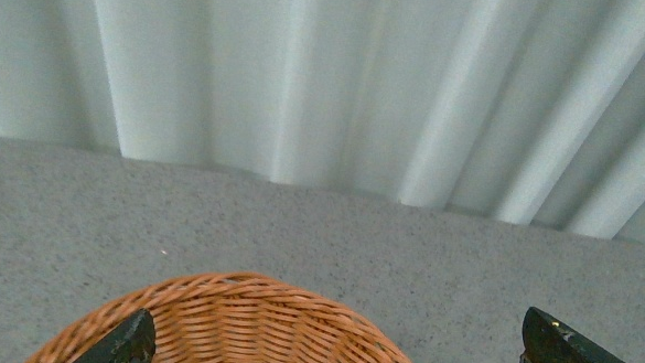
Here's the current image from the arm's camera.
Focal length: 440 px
The wicker basket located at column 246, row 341: offset from the fingertips, in the hand frame in millimetres? A rough figure will do. Return JSON. Use signs: + is left and up and forward.
Answer:
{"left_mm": 38, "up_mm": -138, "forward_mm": 128}
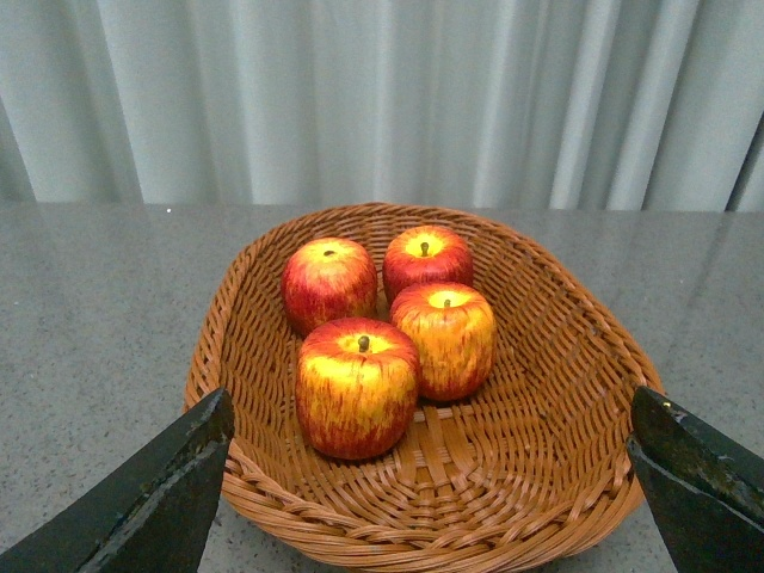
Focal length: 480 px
The wicker basket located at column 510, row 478: offset from the fingertips, in the hand frame in millimetres? A rough figure will do. Return JSON. Use signs: + is left and up and forward.
Answer:
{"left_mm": -58, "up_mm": -138, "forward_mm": 89}
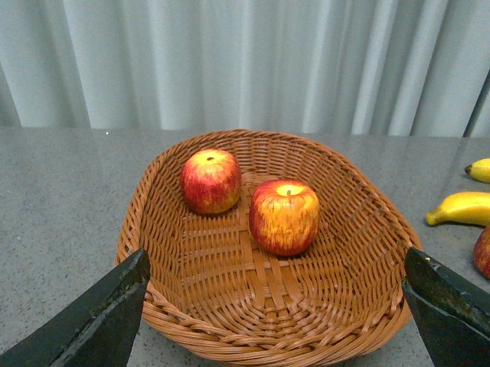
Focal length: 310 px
The woven wicker basket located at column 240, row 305: offset from the fingertips, in the hand frame in millimetres? A rough figure will do. Return JSON. Use signs: + is left and up and forward.
Answer:
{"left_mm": 12, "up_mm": -138, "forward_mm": 90}
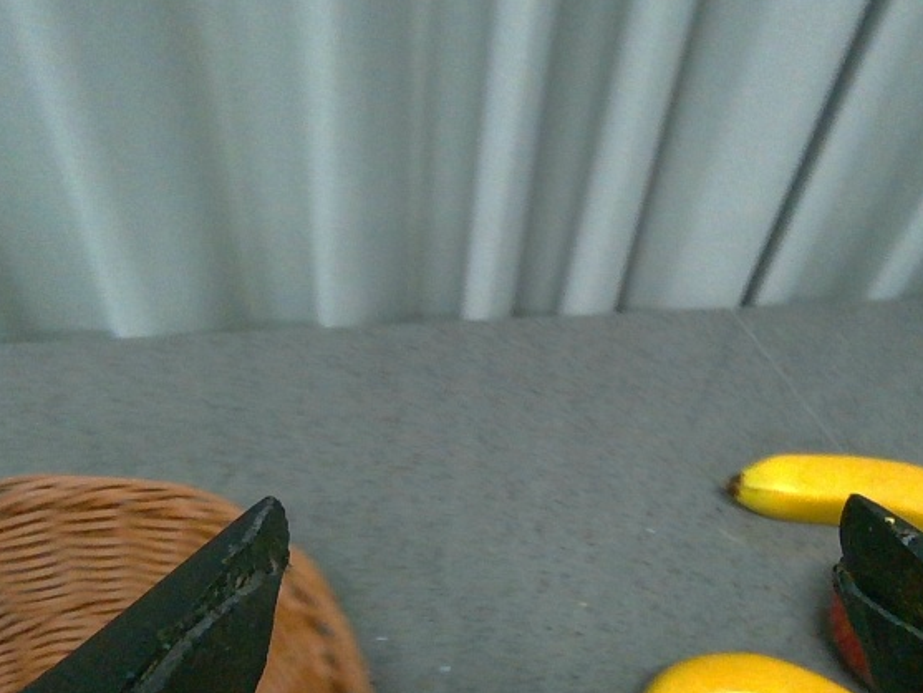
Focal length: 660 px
The woven wicker basket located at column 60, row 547: offset from the fingertips, in the hand frame in millimetres? A rough figure will do. Return JSON. Use signs: + is left and up and forward.
Answer:
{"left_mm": 188, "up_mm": -132, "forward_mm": 121}
